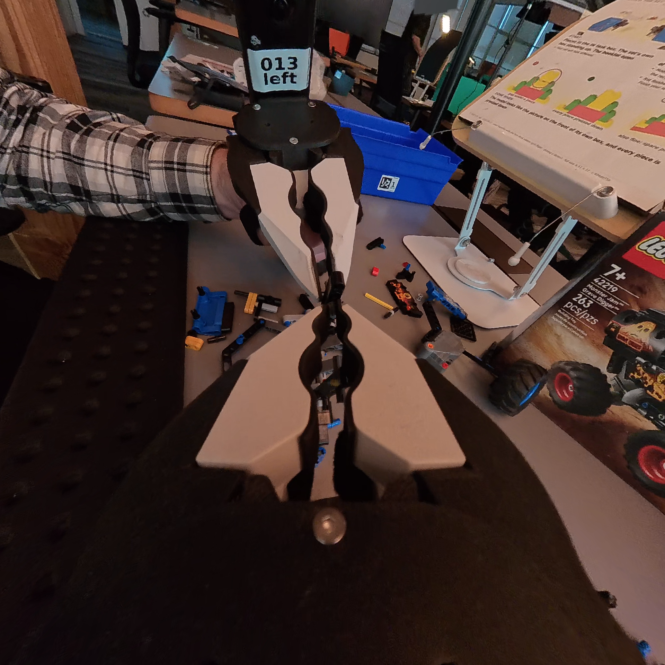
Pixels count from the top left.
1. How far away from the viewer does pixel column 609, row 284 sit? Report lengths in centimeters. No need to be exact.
22 cm, roughly.
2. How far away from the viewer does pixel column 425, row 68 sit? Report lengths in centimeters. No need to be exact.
253 cm, roughly.
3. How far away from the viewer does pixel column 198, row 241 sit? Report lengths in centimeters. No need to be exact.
35 cm, roughly.
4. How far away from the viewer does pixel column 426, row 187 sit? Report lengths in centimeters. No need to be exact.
60 cm, roughly.
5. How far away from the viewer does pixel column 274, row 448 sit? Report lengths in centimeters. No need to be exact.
7 cm, roughly.
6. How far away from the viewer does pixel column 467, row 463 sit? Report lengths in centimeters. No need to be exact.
6 cm, roughly.
